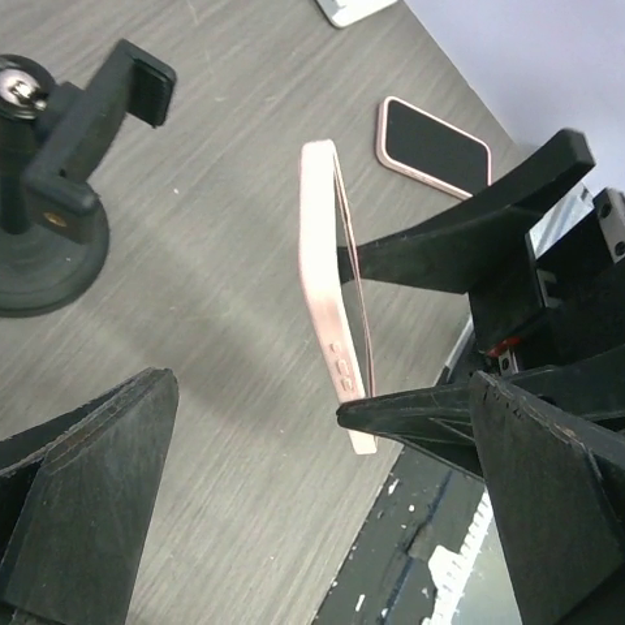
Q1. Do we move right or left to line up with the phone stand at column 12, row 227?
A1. left

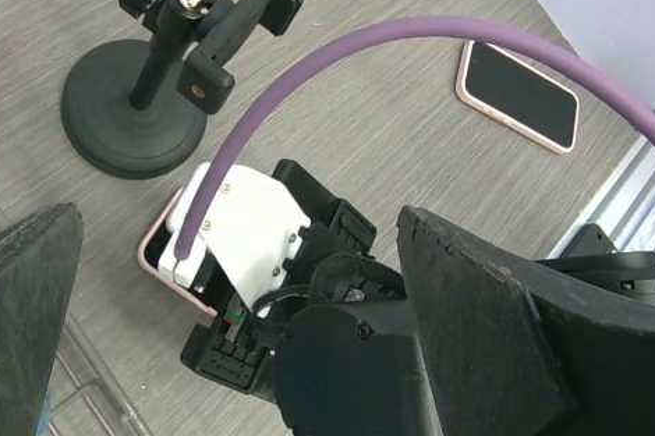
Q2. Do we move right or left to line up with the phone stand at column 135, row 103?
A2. left

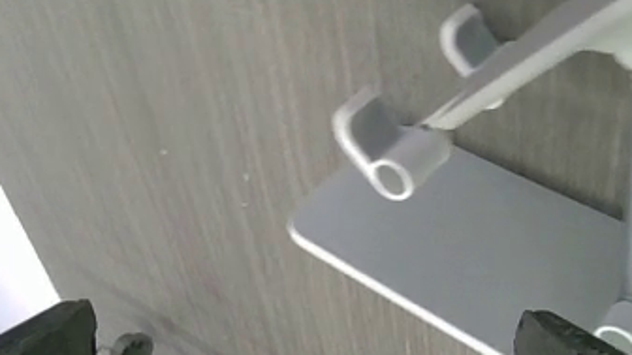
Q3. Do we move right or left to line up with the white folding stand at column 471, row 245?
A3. right

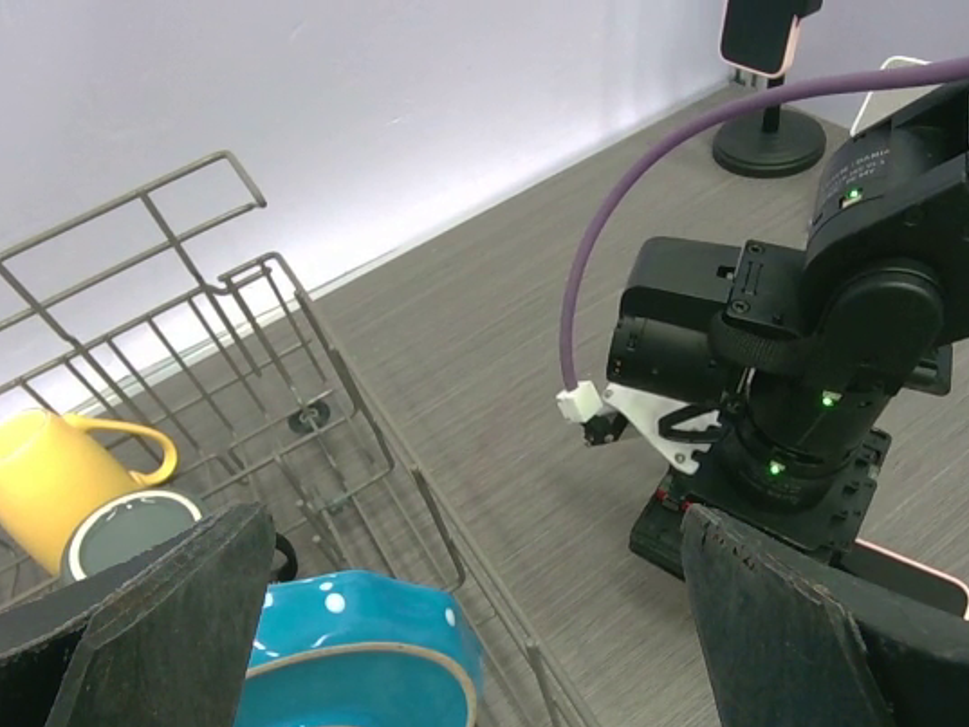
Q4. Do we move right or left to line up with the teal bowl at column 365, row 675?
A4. left

